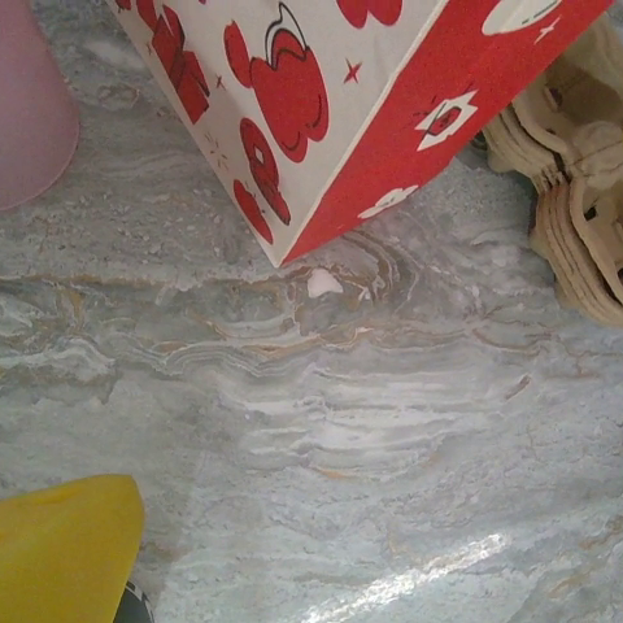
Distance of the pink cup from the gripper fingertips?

I'd put it at 23.5 cm.

